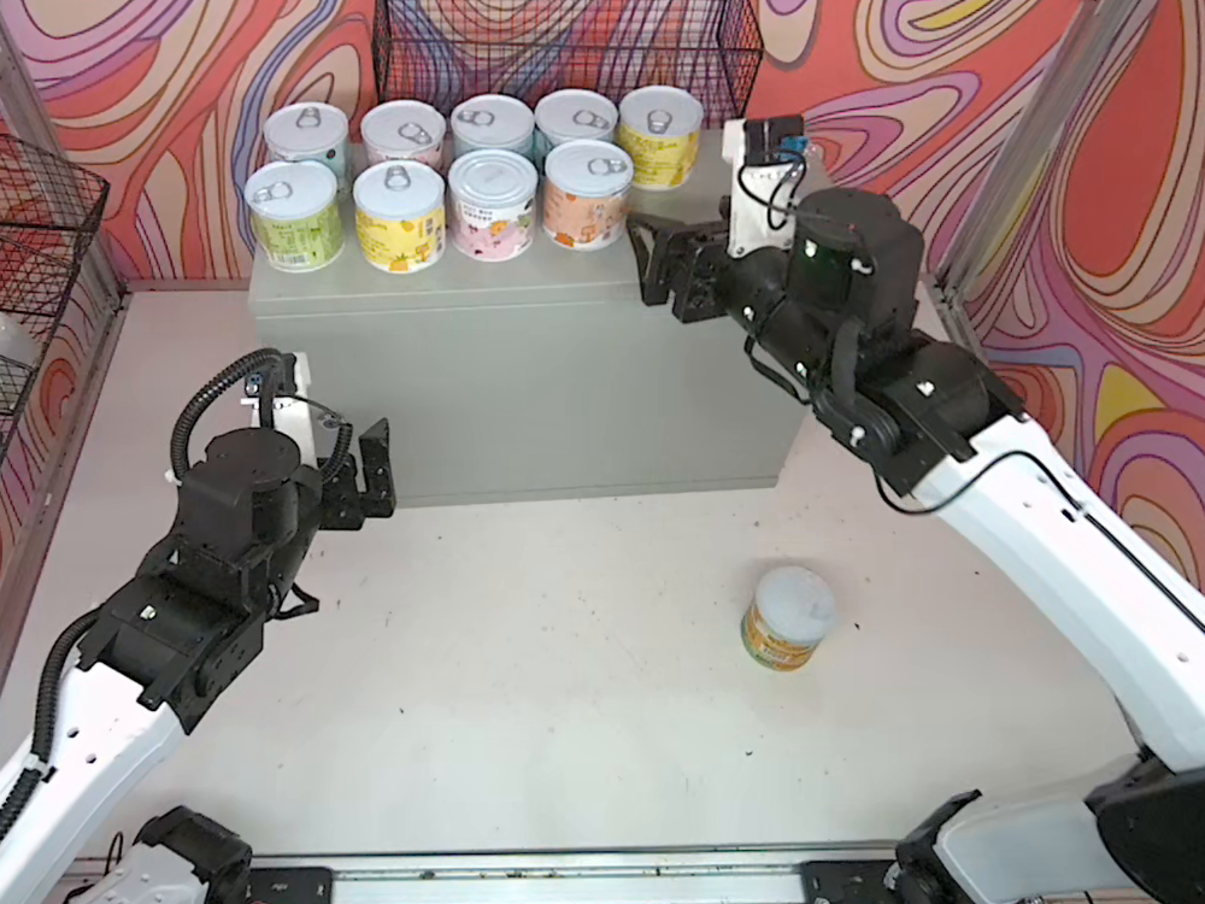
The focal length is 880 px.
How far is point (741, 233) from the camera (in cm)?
60.1
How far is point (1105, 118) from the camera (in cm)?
100.1
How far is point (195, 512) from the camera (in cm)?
52.9
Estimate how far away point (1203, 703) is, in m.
0.413
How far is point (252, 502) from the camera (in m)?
0.529
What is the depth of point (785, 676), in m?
0.892
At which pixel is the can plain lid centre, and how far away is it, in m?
(494, 188), 0.737 m
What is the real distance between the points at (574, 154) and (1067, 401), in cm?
70.6
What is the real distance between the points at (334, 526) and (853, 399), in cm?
38.2
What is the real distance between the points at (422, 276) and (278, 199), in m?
0.134
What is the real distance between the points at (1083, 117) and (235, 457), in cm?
102.5
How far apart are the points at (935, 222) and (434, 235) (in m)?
0.825
